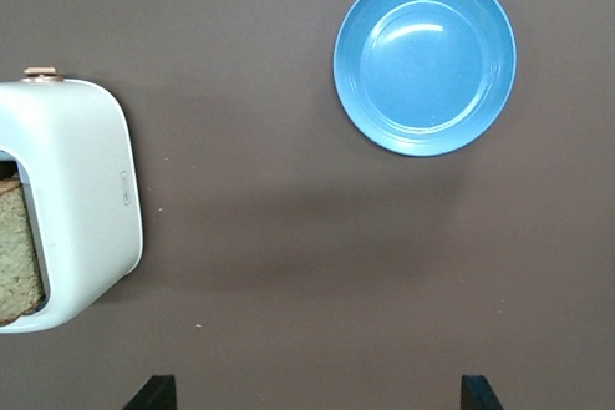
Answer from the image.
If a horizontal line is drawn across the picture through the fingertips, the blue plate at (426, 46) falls above it.
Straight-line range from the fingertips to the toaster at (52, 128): 37.0 cm.
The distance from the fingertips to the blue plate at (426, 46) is 44.9 cm.
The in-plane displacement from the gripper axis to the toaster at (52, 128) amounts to 24.7 cm left and 10.3 cm up.
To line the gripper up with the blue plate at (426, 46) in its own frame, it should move 9.3 cm right and 20.1 cm up.
